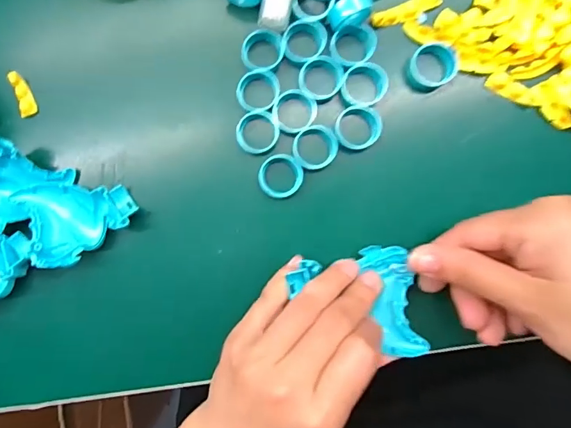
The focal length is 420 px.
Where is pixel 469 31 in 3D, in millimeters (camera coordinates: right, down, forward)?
(107, -110, 262)

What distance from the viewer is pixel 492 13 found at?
262 mm

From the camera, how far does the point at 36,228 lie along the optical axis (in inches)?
9.48

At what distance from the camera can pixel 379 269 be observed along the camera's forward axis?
26.2 centimetres

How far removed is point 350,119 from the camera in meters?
0.272

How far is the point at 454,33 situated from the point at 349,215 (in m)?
0.127

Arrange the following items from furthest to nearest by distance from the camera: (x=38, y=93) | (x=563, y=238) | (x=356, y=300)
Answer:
(x=38, y=93) → (x=356, y=300) → (x=563, y=238)

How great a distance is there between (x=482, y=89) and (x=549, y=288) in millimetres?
123

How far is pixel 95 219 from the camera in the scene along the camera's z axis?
0.264 metres

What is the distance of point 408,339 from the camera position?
0.818ft

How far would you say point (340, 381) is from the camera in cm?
21.4

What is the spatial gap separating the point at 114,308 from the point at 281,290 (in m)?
0.127

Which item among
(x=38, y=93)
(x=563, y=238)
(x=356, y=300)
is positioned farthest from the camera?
(x=38, y=93)

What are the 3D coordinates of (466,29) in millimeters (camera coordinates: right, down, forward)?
(105, -111, 263)

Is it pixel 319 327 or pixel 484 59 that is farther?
pixel 484 59

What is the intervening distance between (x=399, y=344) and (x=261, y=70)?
17.5cm

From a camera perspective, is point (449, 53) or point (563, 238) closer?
point (563, 238)

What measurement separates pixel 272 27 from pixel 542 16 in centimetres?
15.2

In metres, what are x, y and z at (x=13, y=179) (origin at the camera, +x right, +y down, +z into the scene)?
(-0.182, -0.023, 0.256)

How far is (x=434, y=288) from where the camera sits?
0.833 ft

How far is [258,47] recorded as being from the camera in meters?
0.269

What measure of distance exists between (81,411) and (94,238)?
1.683ft

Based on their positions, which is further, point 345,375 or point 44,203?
point 44,203
